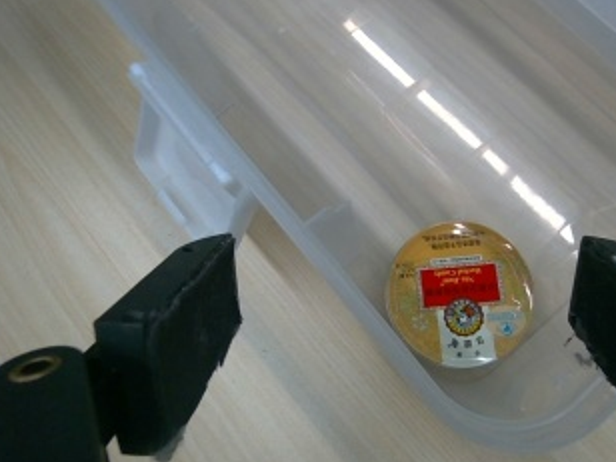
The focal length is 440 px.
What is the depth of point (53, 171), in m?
0.257
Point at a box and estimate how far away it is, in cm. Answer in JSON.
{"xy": [385, 115], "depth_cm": 25.7}
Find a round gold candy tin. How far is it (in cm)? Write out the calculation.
Location: (459, 287)
Endpoints: (387, 295), (531, 295)
Size in the image = 531 - 387 = 144 px
True size ~ 6.7 cm
Distance from the camera = focal length * true size / size in the image = 440 * 6.7 / 144 = 20.5 cm
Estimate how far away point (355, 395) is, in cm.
22.2
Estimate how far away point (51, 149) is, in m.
0.260
